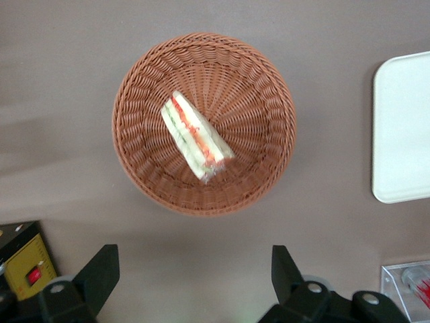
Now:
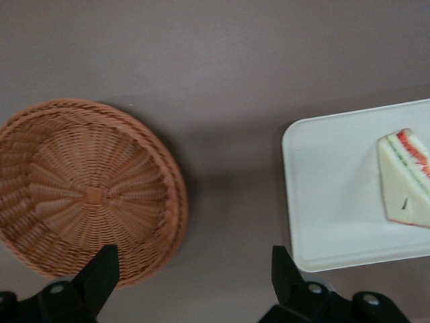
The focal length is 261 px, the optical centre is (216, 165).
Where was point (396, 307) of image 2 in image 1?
on the gripper
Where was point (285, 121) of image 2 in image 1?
[378, 60]
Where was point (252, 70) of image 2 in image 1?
[354, 12]
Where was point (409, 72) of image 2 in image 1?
out of view
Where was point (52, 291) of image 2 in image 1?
on the gripper
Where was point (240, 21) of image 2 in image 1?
out of view
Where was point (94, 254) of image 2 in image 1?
[195, 187]
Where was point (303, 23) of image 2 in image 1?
out of view
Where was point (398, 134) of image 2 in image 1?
out of view
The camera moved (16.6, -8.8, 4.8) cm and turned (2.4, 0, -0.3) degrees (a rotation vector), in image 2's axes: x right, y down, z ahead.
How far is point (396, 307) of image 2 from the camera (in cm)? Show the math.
Match in image 1: it moves with the camera, so can't triangulate
Depth ≈ 9.2 cm
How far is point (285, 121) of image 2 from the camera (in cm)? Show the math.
Match in image 1: (378, 60)
Lens distortion: small
Without the rotation = (378, 60) rotated by (-2.4, 0, 0.3) degrees = (376, 73)
Parallax in x = 376 - 285 = 91 px
Pixels from centre = 376 - 216 = 160 px
Depth = (focal length · move right - pixels from centre · move ahead) / parallax = (261 · 16.6 - 160 · 4.8) / 91 = (4332.6 - 768) / 91 = 3564.6 / 91 = 39.2 cm
